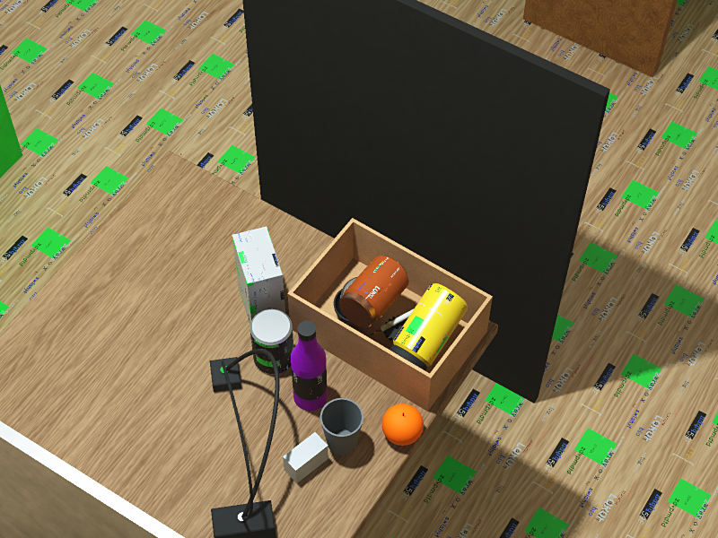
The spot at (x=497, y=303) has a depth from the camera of 3.05 metres.
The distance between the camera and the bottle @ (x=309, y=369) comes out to 2.31 metres.
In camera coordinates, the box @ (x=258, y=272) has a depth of 2.38 metres.
